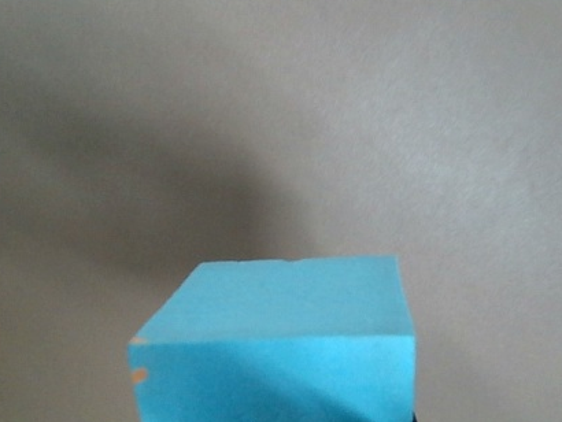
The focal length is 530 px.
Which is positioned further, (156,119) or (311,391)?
(156,119)

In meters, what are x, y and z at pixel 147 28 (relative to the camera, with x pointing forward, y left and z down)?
(0.254, 0.061, -0.085)

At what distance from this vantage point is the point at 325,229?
0.267 meters

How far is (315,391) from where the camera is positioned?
0.113m

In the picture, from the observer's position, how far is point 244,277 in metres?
0.149

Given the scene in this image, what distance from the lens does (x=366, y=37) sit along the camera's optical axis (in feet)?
0.821

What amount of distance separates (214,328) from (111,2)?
0.192 m

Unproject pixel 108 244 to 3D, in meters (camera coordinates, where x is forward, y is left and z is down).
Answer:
(0.273, 0.085, 0.017)

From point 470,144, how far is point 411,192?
0.038 metres

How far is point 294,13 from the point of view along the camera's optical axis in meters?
0.250

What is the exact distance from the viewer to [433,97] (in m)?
0.254

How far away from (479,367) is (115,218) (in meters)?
0.206

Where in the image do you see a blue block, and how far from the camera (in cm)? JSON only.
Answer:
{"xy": [276, 407], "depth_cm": 11.5}

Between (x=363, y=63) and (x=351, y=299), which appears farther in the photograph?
(x=363, y=63)

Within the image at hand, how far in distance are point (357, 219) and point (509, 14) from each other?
12.3 centimetres

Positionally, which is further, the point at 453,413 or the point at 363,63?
the point at 453,413

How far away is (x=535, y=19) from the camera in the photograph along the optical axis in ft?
0.805

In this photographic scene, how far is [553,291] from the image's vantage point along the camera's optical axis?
0.269 metres
